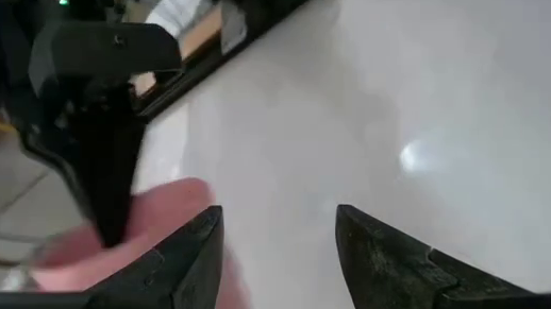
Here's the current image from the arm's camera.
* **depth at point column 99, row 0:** 7.8 in
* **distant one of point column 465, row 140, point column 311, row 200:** point column 311, row 200
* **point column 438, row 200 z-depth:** 11.0 in
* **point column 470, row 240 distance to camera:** 10.0 in
